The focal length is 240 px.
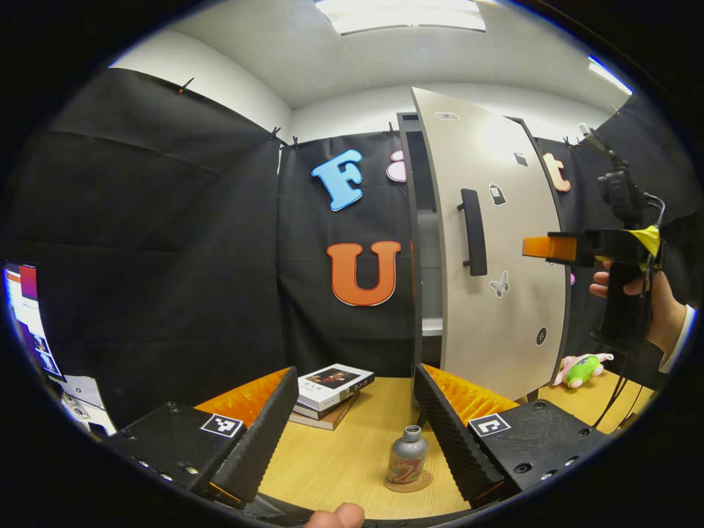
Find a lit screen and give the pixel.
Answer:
(27, 315)

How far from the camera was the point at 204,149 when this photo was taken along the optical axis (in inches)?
26.31

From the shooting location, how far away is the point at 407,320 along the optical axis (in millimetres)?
882

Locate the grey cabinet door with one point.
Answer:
(501,249)

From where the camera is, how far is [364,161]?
3.395 feet

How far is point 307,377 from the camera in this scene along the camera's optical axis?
0.619 metres

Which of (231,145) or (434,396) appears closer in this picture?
(434,396)

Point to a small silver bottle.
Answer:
(407, 457)

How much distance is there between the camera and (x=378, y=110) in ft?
4.651

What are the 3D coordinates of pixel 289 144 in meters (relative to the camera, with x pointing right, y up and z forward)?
(-0.361, 0.760, 1.134)

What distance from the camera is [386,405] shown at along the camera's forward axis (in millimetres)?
608

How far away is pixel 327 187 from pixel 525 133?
2.849 ft

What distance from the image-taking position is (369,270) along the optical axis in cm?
94.8

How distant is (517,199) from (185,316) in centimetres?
95.7

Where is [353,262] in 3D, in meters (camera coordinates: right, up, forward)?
(0.004, 0.008, 0.968)

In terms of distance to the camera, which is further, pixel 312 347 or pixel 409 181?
pixel 312 347

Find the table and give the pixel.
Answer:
[342, 462]

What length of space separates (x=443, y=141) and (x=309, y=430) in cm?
79.9

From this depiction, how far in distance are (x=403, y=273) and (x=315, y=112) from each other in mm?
1728

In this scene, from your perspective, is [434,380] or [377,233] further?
[377,233]

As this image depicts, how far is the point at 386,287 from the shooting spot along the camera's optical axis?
3.025ft
